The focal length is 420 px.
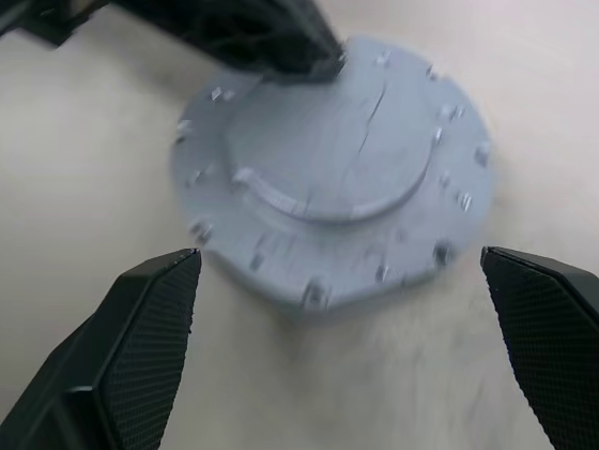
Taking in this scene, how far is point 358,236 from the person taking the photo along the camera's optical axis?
0.397ft

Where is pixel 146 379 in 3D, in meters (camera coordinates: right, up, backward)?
(-0.024, -0.024, -0.067)

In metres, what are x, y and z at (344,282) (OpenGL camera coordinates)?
(0.012, -0.016, -0.116)

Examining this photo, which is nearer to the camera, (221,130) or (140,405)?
(140,405)

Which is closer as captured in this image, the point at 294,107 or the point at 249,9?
the point at 249,9

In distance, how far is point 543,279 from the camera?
77mm

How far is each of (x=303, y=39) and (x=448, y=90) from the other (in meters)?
0.056

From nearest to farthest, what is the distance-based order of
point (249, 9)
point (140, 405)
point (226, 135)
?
point (140, 405)
point (249, 9)
point (226, 135)

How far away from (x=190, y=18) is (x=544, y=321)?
0.106 meters

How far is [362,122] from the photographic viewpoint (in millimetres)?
129

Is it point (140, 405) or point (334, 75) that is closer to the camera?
point (140, 405)

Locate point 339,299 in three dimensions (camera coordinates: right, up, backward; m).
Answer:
(0.011, -0.020, -0.115)

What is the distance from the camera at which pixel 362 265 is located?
118 mm

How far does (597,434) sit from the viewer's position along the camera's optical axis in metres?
0.065

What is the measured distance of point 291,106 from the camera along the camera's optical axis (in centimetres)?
13.2

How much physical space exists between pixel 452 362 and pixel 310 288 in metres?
0.053

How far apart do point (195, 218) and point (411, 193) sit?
0.063 metres

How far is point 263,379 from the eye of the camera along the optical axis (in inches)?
5.08

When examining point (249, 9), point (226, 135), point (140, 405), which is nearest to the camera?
point (140, 405)

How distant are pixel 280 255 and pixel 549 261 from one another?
0.211ft

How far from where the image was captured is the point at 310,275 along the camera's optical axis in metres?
0.117

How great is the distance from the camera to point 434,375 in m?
0.130
